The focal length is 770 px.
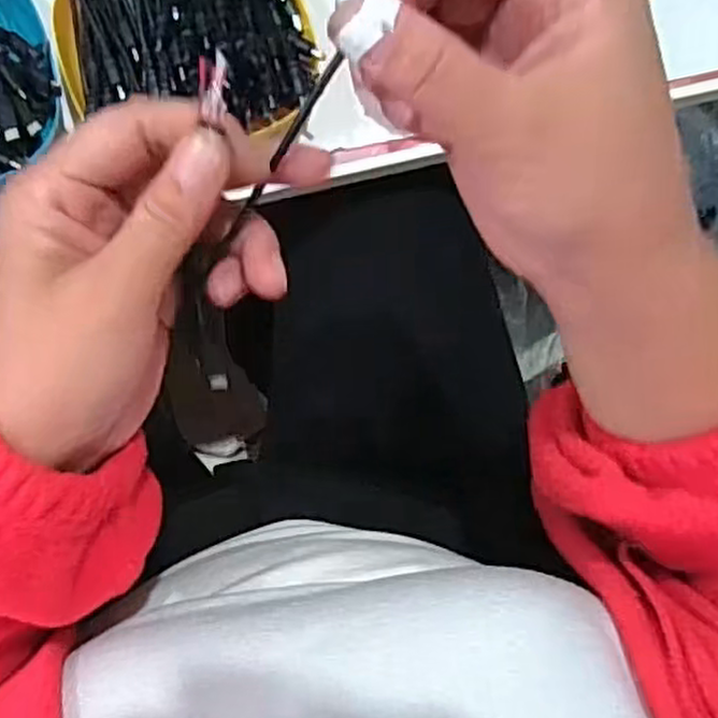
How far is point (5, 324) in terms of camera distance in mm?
222

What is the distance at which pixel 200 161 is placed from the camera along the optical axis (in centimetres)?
22.8

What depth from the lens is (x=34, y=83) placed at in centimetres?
39.7

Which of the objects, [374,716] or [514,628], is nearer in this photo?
[374,716]

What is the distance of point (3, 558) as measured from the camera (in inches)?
8.51

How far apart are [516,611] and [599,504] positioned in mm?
55

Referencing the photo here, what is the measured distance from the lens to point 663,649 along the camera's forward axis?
0.27 m

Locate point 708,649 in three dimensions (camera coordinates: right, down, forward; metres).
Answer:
(0.109, 0.093, 0.269)

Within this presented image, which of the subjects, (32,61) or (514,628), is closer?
(514,628)

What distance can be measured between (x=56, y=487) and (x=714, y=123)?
74.1 cm

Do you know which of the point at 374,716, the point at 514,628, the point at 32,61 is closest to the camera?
the point at 374,716

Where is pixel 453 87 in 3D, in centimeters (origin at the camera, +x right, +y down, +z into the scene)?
(2.3, -7.2, 21.6)

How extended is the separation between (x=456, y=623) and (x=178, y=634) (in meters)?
0.10

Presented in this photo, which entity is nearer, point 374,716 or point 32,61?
point 374,716

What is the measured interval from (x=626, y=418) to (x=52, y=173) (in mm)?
216

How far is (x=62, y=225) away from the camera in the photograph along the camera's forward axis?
0.726 ft

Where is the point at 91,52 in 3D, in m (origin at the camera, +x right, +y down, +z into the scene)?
(-0.146, -0.167, 0.404)

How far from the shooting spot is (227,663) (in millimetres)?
260

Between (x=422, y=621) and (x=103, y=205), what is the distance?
18.0cm

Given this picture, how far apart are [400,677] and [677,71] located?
0.41m

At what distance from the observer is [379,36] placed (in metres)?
0.22

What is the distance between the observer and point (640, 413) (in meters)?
0.29

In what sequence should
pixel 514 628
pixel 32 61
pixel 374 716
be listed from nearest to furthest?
pixel 374 716, pixel 514 628, pixel 32 61
